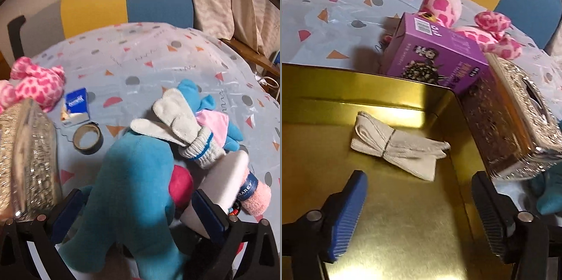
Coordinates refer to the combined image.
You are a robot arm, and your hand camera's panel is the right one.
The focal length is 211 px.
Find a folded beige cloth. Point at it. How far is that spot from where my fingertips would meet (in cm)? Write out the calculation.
Where the fingertips would meet: at (418, 173), depth ≈ 13.1 cm
Folded beige cloth: at (398, 149), depth ≈ 21.5 cm
Ahead = object depth − fingertip depth = 21.5 − 13.1 = 8.4 cm
Right of the fingertips ≈ -2.0 cm
Down from the fingertips ≈ -0.3 cm
Distance = √(ahead² + right² + down²) = √(8.4² + (-2.0)² + (-0.3)²) = 8.6 cm
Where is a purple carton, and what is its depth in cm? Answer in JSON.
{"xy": [438, 54], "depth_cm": 23.5}
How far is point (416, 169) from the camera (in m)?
0.22
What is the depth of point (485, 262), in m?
0.18
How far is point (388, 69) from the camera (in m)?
0.25
